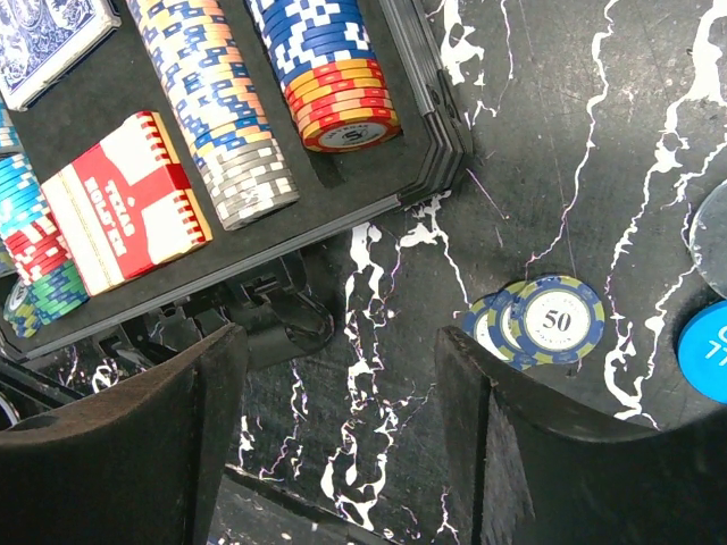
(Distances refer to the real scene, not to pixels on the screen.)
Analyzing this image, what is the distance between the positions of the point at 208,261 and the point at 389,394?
0.399ft

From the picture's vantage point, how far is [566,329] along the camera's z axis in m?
0.217

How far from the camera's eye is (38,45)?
241 millimetres

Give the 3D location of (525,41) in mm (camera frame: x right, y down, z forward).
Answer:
(68, -97, 207)

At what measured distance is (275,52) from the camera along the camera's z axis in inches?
7.18

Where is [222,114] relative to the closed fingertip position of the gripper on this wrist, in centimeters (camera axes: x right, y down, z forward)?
(-4.9, -8.3, 4.8)

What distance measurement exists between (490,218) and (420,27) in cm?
8.8

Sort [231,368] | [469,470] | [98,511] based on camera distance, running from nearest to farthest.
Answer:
1. [98,511]
2. [469,470]
3. [231,368]

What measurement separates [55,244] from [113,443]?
0.248 metres

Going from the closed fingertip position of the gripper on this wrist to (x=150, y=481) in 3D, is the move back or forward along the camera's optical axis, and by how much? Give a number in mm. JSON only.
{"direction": "back", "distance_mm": 66}

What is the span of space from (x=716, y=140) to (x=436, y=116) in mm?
110

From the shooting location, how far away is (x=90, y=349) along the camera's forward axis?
1.231 feet

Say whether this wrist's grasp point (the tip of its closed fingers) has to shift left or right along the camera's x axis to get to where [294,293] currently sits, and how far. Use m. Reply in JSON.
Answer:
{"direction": "left", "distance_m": 0.026}

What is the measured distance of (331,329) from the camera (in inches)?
10.54

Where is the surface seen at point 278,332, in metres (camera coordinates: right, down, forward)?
(-0.046, 0.032, 0.267)

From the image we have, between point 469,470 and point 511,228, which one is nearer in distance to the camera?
point 469,470

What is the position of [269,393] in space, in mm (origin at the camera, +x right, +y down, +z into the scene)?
(-59, 77, 311)

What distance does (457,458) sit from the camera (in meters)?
0.116

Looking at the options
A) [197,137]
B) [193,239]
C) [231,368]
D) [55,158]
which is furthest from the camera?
[55,158]

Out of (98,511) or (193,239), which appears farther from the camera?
(193,239)

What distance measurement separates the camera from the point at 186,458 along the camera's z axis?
10.0 centimetres

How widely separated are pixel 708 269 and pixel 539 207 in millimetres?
70

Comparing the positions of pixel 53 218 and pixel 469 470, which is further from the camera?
pixel 53 218

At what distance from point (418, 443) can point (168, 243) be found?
0.558 ft

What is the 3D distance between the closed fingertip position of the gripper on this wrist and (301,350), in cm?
12.8

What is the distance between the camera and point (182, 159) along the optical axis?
0.747 ft

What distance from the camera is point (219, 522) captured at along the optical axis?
1.200 feet
